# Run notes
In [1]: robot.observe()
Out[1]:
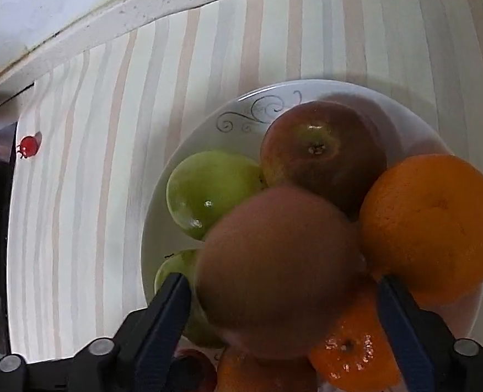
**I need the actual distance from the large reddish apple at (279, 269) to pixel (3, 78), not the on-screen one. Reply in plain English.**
They're about 52.9 cm apart.

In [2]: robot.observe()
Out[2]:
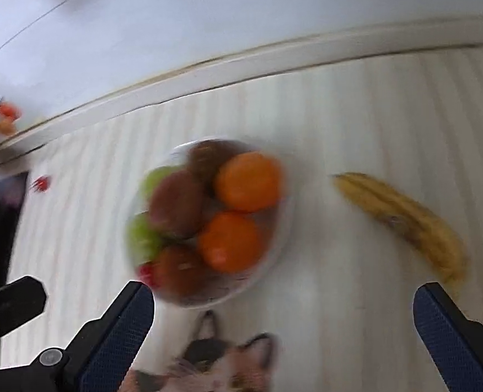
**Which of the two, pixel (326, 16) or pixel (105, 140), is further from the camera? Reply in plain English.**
That would be pixel (105, 140).

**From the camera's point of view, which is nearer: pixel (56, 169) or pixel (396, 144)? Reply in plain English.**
Pixel (396, 144), by the look of it.

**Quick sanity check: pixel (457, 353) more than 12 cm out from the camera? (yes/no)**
No

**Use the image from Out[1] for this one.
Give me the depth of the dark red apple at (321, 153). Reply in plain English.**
Depth: 14.4 cm.

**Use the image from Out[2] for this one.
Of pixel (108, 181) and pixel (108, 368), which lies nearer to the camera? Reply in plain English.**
That would be pixel (108, 368).

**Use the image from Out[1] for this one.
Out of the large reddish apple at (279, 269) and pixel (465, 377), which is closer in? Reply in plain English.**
Looks like pixel (465, 377).

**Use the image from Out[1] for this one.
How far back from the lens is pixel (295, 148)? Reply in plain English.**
The camera is 15.1 cm from pixel (295, 148).

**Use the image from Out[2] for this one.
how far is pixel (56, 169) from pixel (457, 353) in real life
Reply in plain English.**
Straight line: 64.9 cm.

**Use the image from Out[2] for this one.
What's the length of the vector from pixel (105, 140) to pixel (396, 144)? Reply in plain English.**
Looks like 45.4 cm.

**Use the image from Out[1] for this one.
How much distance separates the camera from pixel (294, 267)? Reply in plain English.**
About 11.2 cm.

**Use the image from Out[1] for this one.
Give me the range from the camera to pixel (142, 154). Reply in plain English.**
Approximately 28.3 cm.

